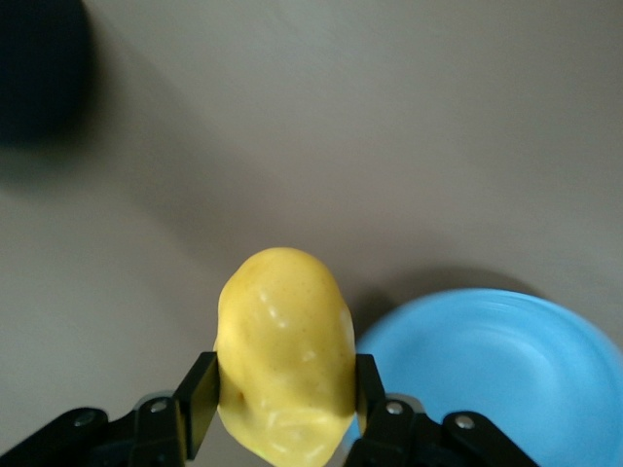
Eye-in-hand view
Could you check which is nearer to the camera, the spot at pixel (x=334, y=415) or the spot at pixel (x=454, y=407)? Use a full sentence.
Between the spot at pixel (x=454, y=407) and the spot at pixel (x=334, y=415), the nearer to the camera turns out to be the spot at pixel (x=334, y=415).

The spot at pixel (x=37, y=247) vs the spot at pixel (x=478, y=410), which is nearer the lens? Use a full sentence.
Checking the spot at pixel (x=37, y=247) against the spot at pixel (x=478, y=410), the one with less depth is the spot at pixel (x=478, y=410).

I need the actual distance from the spot at pixel (x=421, y=378) to the spot at pixel (x=454, y=407), not the on-screen one. [m] Use a full sentence.
The distance separating the spot at pixel (x=421, y=378) and the spot at pixel (x=454, y=407) is roughly 0.034 m.

